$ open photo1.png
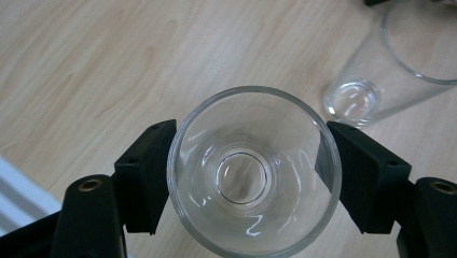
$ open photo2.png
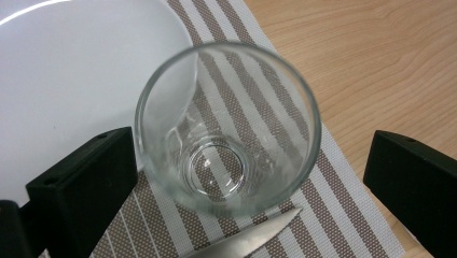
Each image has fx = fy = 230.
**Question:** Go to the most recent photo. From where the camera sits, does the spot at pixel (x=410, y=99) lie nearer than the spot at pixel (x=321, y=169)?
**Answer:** No.

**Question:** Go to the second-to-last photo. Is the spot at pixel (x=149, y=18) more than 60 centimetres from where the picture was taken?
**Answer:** No.

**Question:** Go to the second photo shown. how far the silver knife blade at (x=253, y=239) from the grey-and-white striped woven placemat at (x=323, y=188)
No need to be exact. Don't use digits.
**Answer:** Seven centimetres.

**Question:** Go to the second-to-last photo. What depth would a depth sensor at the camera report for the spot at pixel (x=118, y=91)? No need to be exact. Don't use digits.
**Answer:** Twenty-five centimetres.

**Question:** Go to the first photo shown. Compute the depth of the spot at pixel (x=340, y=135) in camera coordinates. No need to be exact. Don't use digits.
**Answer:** Nine centimetres.

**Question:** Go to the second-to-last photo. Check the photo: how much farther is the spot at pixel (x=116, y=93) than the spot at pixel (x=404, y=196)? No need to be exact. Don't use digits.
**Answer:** Eighteen centimetres.

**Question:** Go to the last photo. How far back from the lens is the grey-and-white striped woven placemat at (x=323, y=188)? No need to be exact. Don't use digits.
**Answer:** Eighteen centimetres.

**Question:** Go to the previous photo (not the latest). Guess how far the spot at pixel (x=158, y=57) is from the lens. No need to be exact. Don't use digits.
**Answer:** Twenty-six centimetres.

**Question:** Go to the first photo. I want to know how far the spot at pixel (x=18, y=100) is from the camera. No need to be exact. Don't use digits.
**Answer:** Twenty-six centimetres.

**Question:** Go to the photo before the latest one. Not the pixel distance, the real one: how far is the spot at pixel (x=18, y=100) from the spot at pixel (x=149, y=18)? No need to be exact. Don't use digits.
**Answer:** Seventeen centimetres.

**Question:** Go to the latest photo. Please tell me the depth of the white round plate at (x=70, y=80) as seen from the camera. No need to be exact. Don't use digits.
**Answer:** Nineteen centimetres.

